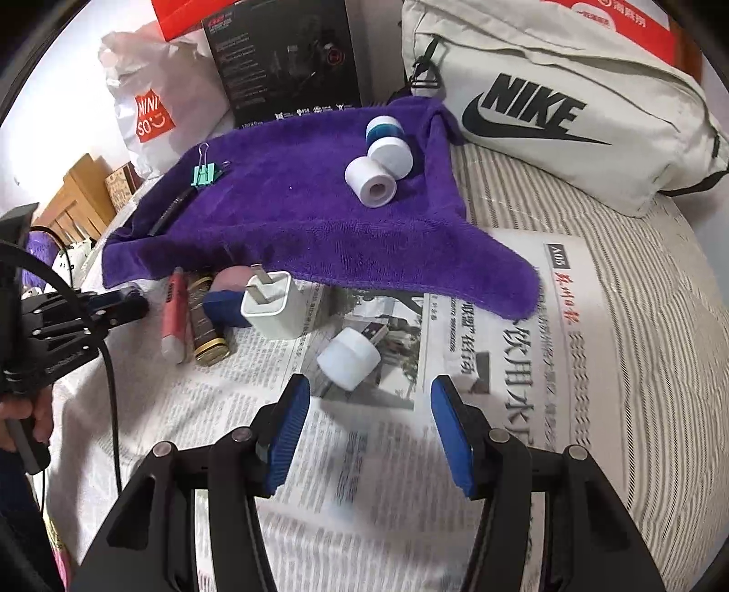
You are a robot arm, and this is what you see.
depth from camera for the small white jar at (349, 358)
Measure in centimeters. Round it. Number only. 12
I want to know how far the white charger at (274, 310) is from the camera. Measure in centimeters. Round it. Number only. 13
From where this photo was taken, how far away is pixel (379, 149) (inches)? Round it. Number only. 7
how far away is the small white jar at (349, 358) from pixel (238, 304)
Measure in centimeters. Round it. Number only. 8
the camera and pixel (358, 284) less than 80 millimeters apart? no
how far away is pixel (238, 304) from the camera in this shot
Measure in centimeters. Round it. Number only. 15
